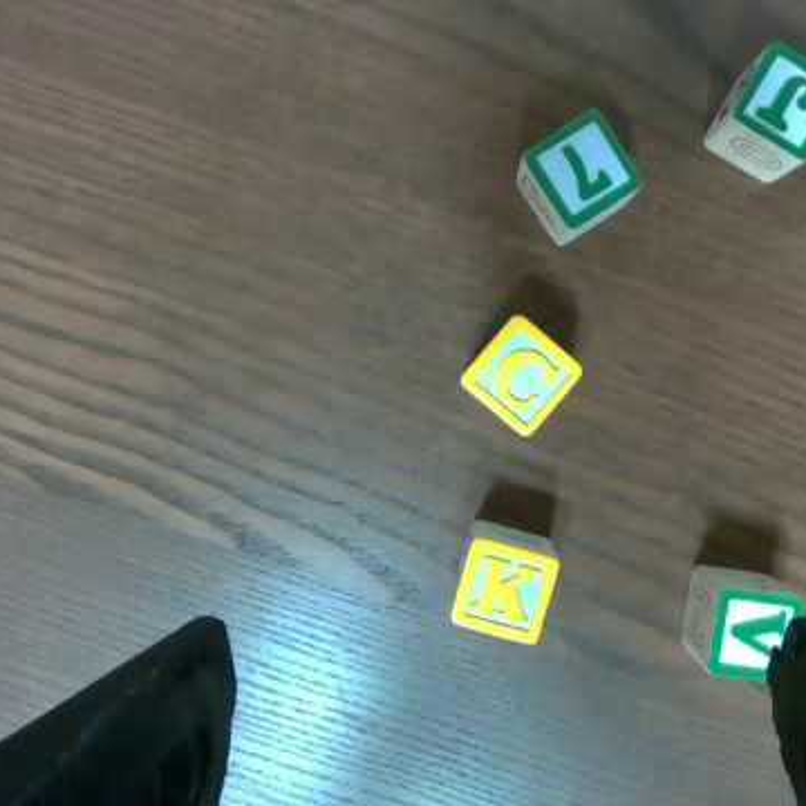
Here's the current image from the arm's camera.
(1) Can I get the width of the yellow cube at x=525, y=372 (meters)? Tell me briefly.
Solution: Something like 0.029m.
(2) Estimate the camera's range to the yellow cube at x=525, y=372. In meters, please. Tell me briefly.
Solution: Depth: 0.239m.
